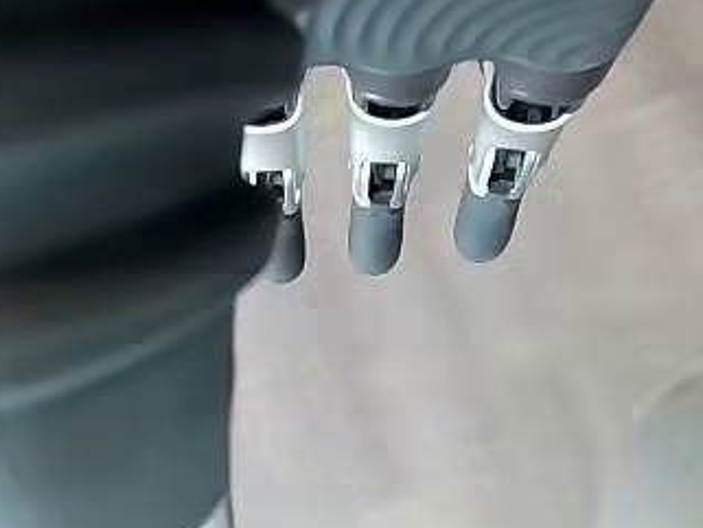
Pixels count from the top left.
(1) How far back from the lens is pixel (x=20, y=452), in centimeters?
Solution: 6.0 centimeters.
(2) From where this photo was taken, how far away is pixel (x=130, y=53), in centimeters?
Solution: 4.9 centimeters.
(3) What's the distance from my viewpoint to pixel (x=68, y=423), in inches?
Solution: 2.4 inches.
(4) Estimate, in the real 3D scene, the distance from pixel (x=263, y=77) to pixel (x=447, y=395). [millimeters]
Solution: 514 millimeters.
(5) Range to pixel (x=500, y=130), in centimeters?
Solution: 14.8 centimeters.
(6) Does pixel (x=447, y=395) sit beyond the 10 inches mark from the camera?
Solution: Yes.
